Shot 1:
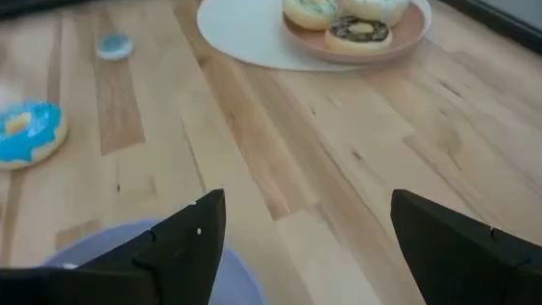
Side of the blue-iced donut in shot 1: left.
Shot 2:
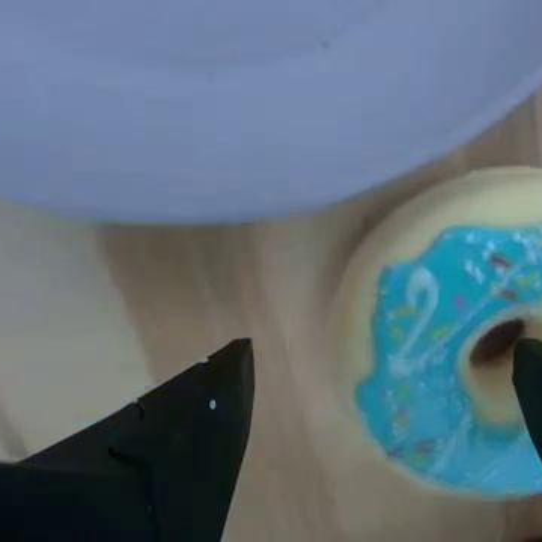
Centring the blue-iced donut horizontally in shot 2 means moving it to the left.
